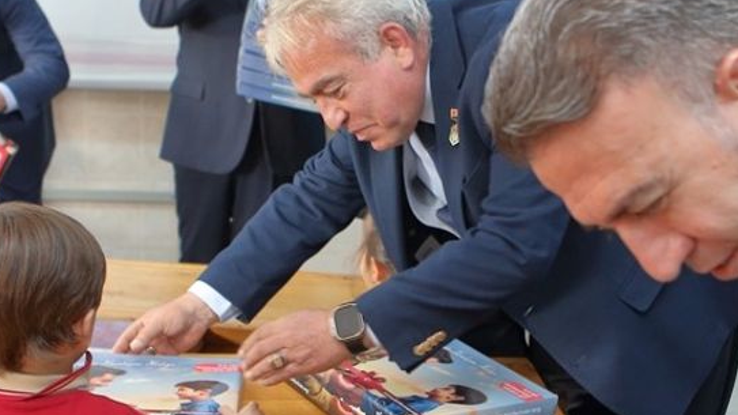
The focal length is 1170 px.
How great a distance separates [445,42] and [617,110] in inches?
46.8

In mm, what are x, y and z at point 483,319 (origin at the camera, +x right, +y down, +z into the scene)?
(202, 198, 2058)

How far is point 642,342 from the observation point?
211 centimetres

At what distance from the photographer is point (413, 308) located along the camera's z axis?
6.61ft

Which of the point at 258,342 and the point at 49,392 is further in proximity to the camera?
the point at 258,342

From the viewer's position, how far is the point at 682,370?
2.14 m

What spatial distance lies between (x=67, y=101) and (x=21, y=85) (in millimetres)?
1377

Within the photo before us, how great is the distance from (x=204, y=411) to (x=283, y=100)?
5.18 feet

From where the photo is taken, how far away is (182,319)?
2.34 meters

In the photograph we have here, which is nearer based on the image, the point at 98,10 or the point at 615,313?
the point at 615,313

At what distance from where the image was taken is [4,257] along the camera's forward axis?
168 cm

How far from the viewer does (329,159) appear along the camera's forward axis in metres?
2.50

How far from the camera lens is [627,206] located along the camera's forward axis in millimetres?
1016

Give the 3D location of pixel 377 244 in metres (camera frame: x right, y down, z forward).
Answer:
(0.02, 0.09, 2.85)

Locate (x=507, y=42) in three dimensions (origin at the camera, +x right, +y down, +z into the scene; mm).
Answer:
(123, -145, 1051)

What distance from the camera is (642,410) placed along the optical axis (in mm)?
2113

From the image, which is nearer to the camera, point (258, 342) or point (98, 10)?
point (258, 342)

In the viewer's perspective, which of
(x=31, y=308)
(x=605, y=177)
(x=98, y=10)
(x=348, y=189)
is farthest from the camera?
(x=98, y=10)

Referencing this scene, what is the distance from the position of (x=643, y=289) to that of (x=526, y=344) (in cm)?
59

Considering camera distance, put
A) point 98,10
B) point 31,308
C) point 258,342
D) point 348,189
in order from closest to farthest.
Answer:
point 31,308
point 258,342
point 348,189
point 98,10

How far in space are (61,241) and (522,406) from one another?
0.82 meters

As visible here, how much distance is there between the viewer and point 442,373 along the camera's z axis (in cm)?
218

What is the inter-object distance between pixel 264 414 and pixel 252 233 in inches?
18.5
